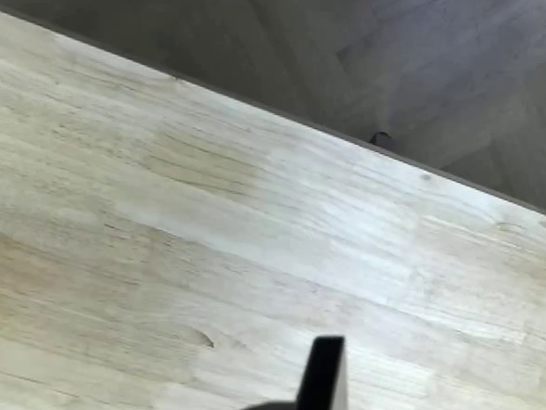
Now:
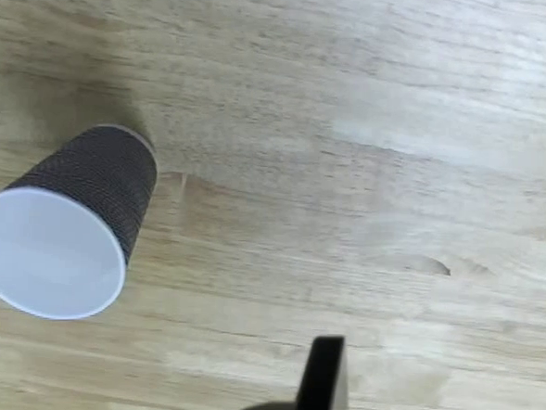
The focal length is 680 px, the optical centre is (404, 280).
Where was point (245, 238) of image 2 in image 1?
[35, 290]
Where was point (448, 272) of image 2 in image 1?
[211, 344]
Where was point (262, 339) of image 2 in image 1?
[44, 385]
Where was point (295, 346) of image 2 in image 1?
[72, 396]
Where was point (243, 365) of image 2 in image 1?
[24, 408]
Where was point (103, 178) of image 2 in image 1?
out of view
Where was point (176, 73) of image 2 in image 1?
out of view
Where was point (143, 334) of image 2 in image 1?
out of view
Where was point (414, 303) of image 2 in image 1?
[181, 369]
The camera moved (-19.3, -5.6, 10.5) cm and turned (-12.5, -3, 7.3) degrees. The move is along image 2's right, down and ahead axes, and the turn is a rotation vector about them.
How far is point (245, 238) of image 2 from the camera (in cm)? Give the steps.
Same point in image 1: (35, 290)
Lens distortion: small
With the camera's turn undone = (35, 290) rotated by (12.5, 3, -7.3) degrees = (70, 186)
Parallax in x = 70 − 245 = -175 px
Pixels from centre = 70 − 404 = -334 px
Depth = (focal length × move right − pixels from centre × move ahead) / parallax = (680 × (-19.3) − (-334) × 10.5) / (-175) = (-13124 − (-3507)) / (-175) = -9617 / (-175) = 55.0 cm
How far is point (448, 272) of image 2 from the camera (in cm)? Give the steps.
Same point in image 1: (211, 344)
Lens distortion: small
With the camera's turn undone = (211, 344) rotated by (12.5, 3, -7.3) degrees = (249, 217)
Parallax in x = 249 − 448 = -199 px
Pixels from centre = 249 − 404 = -155 px
Depth = (focal length × move right − pixels from centre × move ahead) / parallax = (680 × (-19.3) − (-155) × 10.5) / (-199) = (-13124 − (-1627.5)) / (-199) = -11496.5 / (-199) = 57.8 cm
